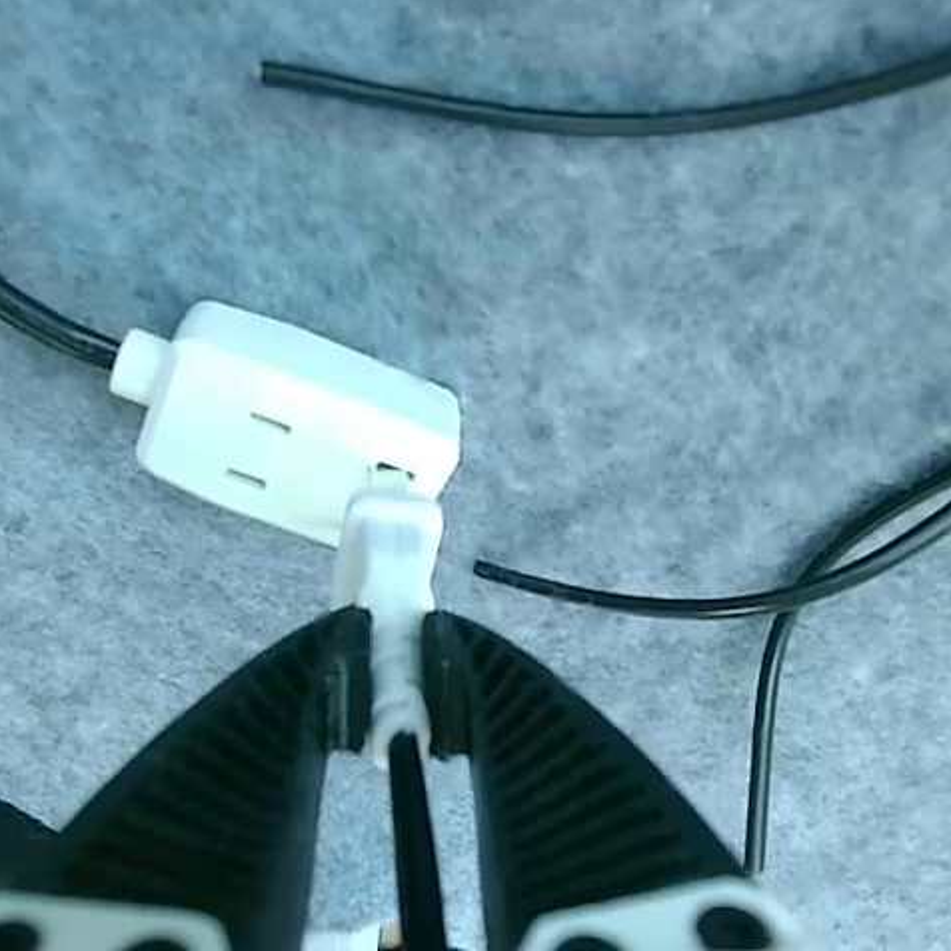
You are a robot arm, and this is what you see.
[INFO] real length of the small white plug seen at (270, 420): 2 inches
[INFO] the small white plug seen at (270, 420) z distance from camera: 6 inches
